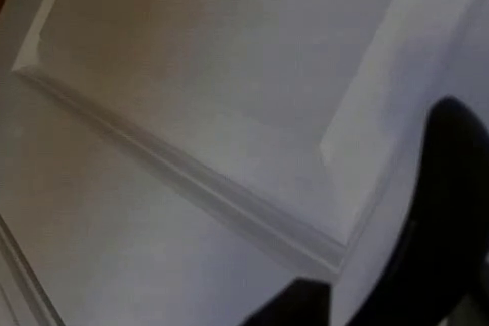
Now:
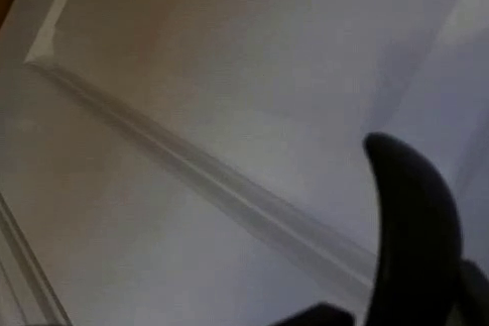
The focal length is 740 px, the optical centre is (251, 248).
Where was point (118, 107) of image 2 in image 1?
[97, 110]
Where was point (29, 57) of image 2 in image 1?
[16, 65]
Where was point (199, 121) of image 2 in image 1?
[170, 120]
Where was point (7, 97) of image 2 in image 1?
out of view
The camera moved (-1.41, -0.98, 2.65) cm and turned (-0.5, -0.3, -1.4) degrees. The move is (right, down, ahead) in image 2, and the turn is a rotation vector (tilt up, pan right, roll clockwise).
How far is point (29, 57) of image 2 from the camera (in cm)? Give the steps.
In image 1: (16, 65)
Lens distortion: small
Without the rotation = (16, 65) rotated by (0.5, 0.3, 1.4) degrees = (24, 53)
Disparity in x = 24 - 29 = -5 px, too small to triangulate
Depth ≈ 74.3 cm
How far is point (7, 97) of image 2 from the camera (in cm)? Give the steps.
In image 1: out of view, so can't triangulate
Depth ≈ 76.5 cm
